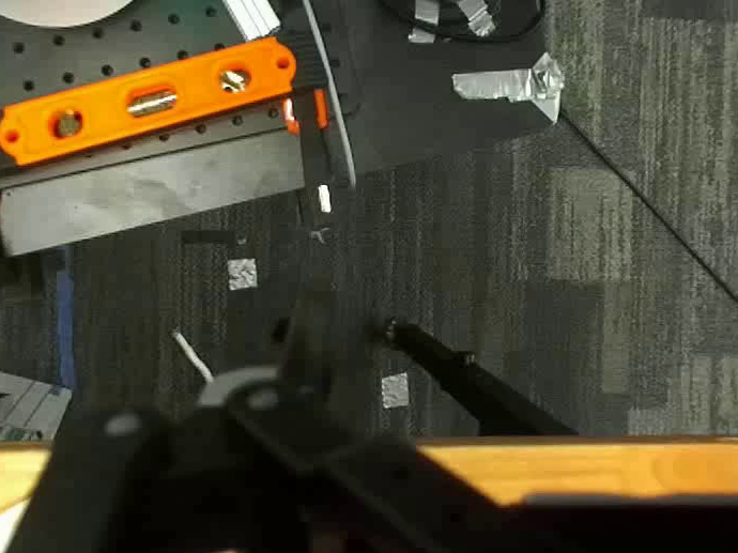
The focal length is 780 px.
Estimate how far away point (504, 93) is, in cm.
60.7
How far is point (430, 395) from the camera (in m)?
1.46
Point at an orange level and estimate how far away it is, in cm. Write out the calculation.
Location: (182, 92)
Opposite edges: (138, 72), (153, 131)
Apparent span = √((153 − 138)² + (131 − 72)²) = 61 px
True span ≈ 4.1 cm
Distance from the camera = focal length × true span ÷ apparent span = 780 × 4.1 ÷ 61 = 52.4 cm
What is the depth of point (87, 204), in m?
0.55
